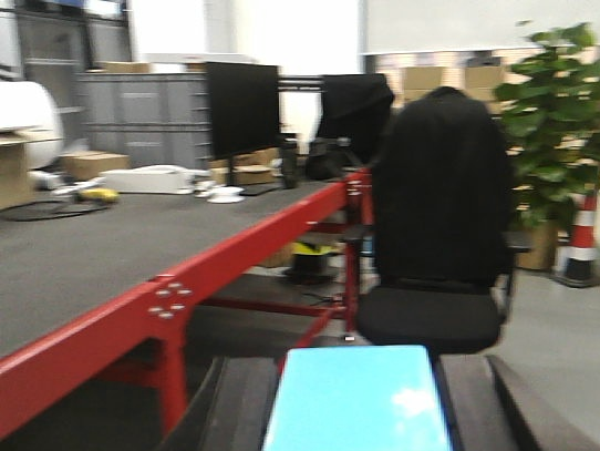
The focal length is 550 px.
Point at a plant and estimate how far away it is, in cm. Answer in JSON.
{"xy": [558, 121], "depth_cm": 306.3}
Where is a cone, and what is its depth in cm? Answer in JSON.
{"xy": [581, 239], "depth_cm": 309.3}
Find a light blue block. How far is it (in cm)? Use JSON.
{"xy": [358, 427], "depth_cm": 8.6}
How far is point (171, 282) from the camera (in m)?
1.132
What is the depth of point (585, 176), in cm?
304.5
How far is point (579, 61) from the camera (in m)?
3.047
